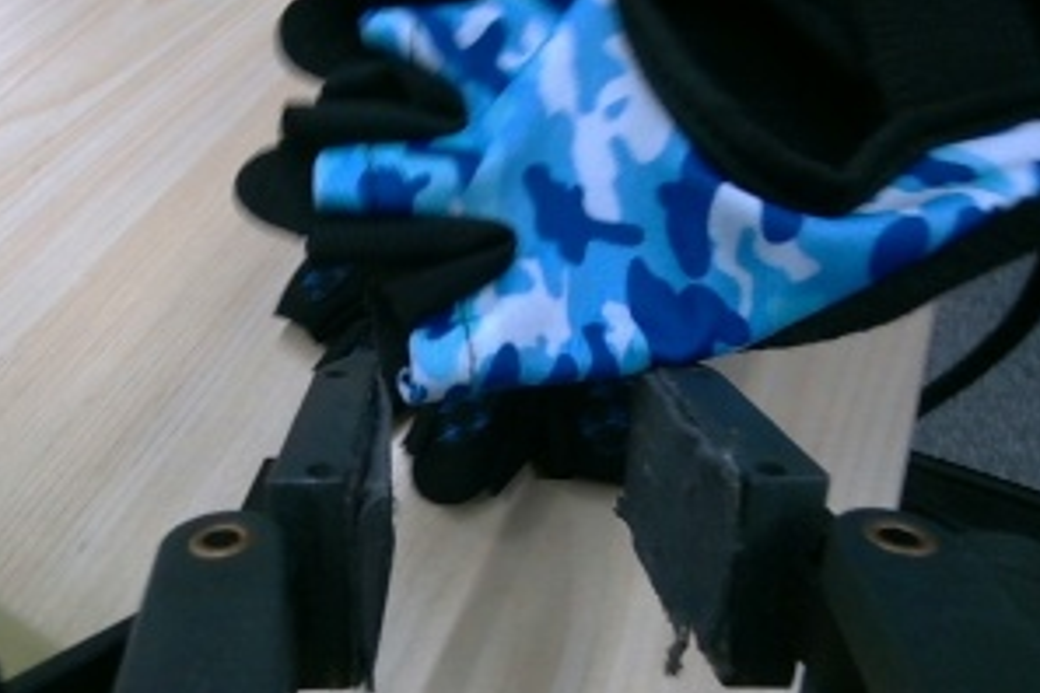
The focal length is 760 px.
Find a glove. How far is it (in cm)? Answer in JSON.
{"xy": [747, 190], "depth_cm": 9.8}
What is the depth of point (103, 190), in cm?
20.7
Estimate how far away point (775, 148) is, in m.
0.096
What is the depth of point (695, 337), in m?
0.094
